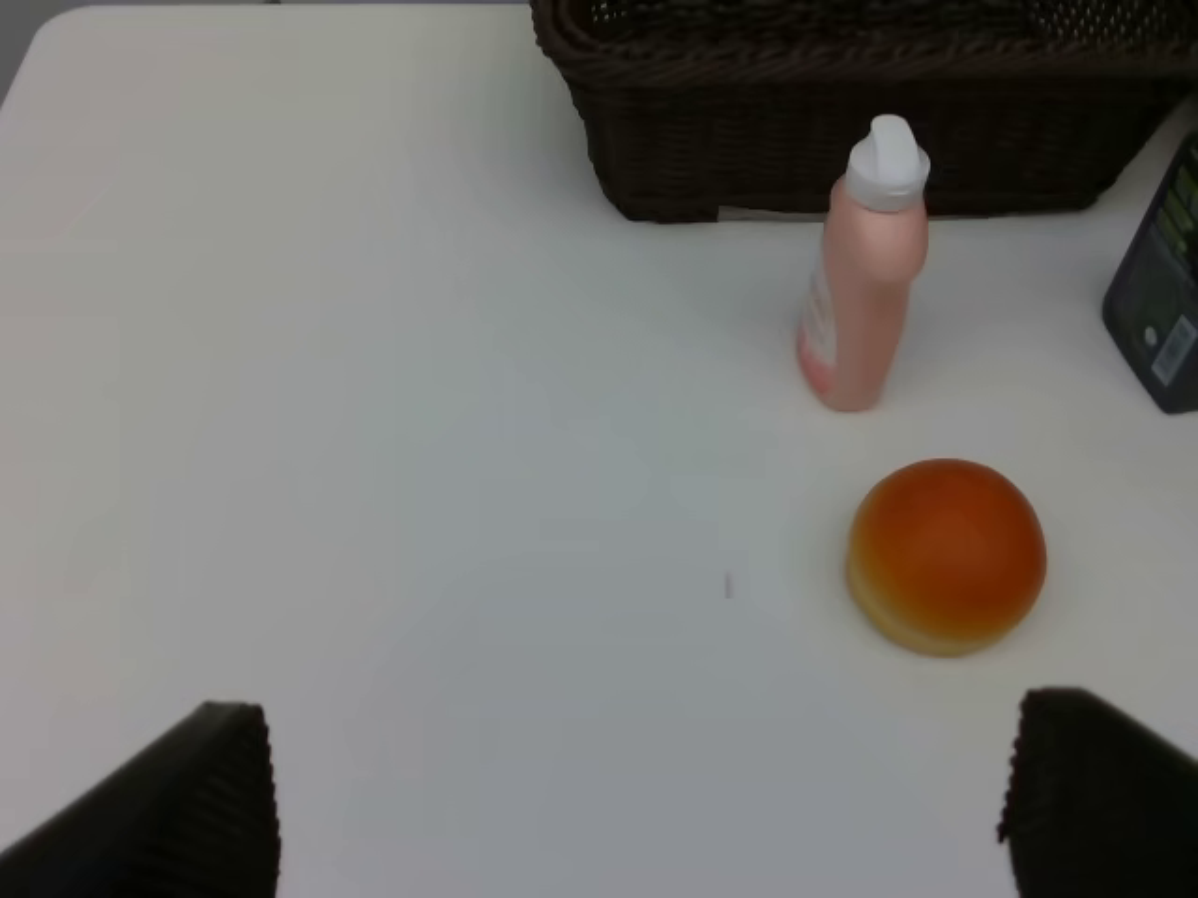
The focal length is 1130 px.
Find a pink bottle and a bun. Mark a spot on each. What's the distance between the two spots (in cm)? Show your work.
Pink bottle: pixel (875, 229), depth ≈ 40.8 cm
Bun: pixel (946, 541), depth ≈ 38.6 cm
Difference across the image ≈ 11.1 cm
Depth difference = 40.8 - 38.6 = 2.2 cm
Total distance = √(difference across the image² + depth difference²) = √(11.1² + 2.2²) = 11.3 cm
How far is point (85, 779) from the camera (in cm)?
38.7
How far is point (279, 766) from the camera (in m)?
0.390
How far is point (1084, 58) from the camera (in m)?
0.435
